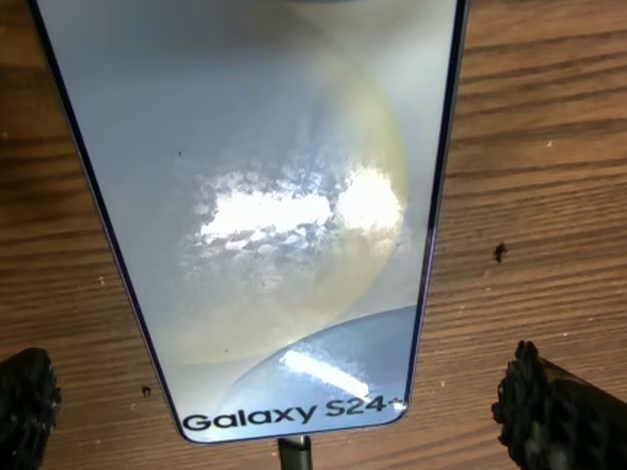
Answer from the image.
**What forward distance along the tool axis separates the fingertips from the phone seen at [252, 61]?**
1.8 centimetres

